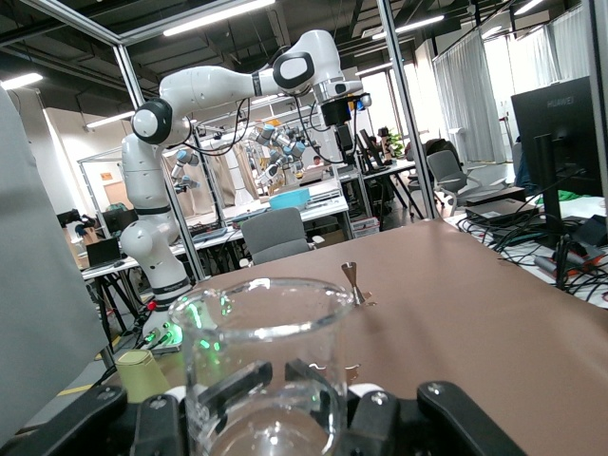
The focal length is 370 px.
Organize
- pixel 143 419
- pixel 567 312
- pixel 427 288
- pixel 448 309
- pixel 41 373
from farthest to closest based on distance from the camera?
pixel 41 373 > pixel 427 288 > pixel 448 309 > pixel 567 312 > pixel 143 419

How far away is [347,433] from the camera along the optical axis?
0.092 meters

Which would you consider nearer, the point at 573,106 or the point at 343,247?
the point at 573,106

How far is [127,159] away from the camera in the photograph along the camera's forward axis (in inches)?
40.44

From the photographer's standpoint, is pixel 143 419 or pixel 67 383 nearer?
pixel 143 419

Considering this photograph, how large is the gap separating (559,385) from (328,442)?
2.177 feet

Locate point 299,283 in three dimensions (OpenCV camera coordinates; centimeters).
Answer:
(-0.2, 2.1, 14.0)

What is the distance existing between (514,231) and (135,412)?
4.317 feet

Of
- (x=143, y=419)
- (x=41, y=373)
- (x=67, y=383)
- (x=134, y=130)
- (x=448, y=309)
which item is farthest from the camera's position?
(x=67, y=383)

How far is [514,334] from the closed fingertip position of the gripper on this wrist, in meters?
0.728

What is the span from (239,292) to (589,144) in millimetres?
1145

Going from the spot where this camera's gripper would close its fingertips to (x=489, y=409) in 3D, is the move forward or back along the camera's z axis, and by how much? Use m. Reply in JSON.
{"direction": "forward", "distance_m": 0.406}

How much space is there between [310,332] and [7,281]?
1.847m

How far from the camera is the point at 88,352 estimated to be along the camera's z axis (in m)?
1.825

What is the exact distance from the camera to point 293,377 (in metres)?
0.098

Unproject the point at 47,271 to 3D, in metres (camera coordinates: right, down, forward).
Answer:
(-1.200, 0.194, 1.693)

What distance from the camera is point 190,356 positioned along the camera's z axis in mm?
97

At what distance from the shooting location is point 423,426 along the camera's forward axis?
0.099m

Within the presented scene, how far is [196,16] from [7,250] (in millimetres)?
1263

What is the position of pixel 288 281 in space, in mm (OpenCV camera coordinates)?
(-7, 20, 145)

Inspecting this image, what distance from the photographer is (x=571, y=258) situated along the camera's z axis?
3.130 feet

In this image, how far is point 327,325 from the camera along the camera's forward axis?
98 millimetres

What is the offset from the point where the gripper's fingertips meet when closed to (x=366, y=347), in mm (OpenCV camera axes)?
(149, 210, 679)

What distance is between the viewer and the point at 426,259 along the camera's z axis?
1253mm

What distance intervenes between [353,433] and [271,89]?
1021 millimetres

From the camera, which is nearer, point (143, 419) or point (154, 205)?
point (143, 419)

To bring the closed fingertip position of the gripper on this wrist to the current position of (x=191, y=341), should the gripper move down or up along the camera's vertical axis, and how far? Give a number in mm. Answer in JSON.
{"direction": "up", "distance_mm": 31}
